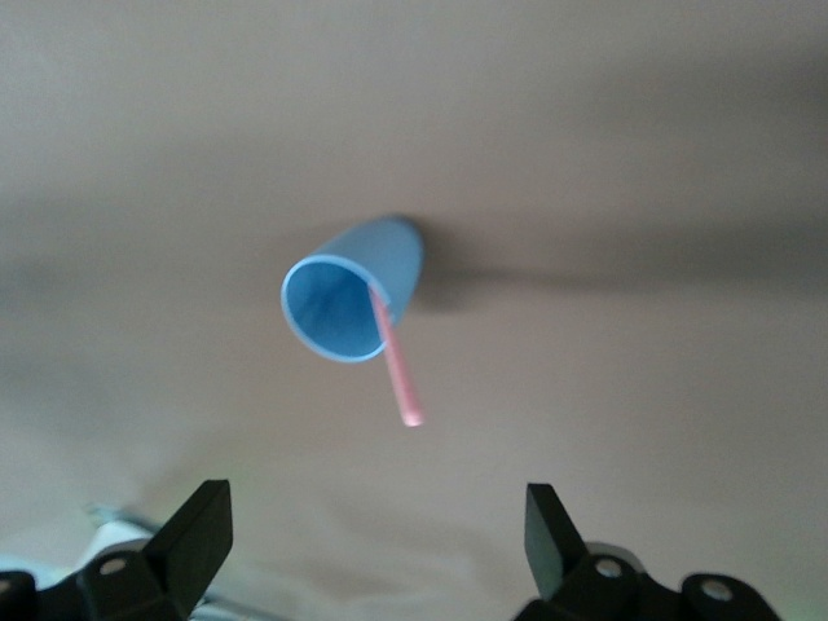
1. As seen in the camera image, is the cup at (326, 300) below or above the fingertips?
above
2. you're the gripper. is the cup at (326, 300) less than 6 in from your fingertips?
no
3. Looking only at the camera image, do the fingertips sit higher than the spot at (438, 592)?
yes
